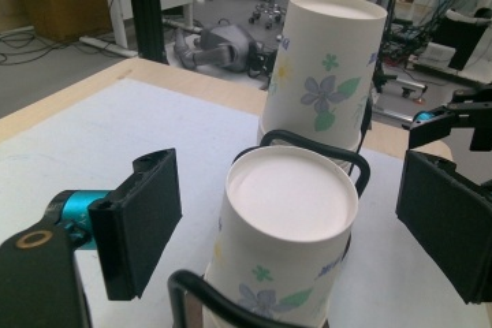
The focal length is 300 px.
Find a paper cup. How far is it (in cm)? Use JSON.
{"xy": [334, 28], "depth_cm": 14.5}
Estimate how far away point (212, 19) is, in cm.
280.9
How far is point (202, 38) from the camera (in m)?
1.881
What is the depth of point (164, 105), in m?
0.424
